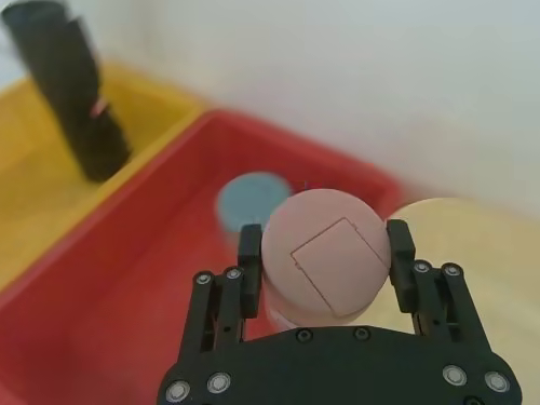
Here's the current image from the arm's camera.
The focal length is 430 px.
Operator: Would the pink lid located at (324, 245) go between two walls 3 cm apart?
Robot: No
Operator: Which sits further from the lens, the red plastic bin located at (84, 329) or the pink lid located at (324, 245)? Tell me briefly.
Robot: It would be the red plastic bin.
